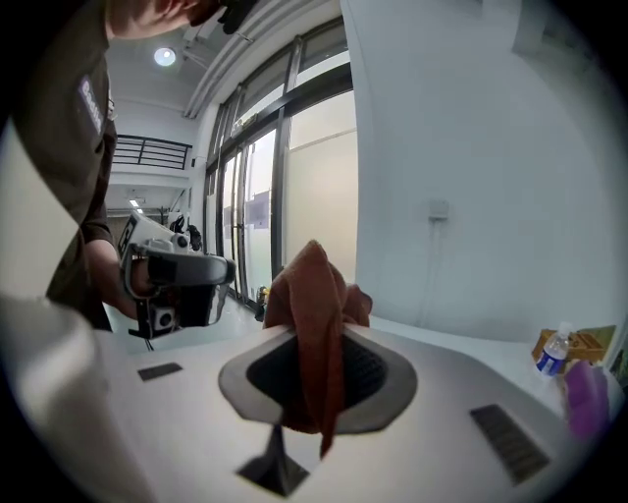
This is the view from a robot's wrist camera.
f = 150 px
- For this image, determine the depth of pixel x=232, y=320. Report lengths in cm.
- It's roughly 165.2 centimeters from the lens.
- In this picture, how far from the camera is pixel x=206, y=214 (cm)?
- 277.6 centimeters or so.
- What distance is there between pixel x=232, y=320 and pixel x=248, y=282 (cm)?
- It comes to 55.2 centimeters.
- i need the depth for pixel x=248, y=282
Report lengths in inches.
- Somewhere near 74.8 inches.
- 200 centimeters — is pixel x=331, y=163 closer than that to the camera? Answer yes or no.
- yes
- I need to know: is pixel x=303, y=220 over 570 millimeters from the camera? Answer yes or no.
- yes
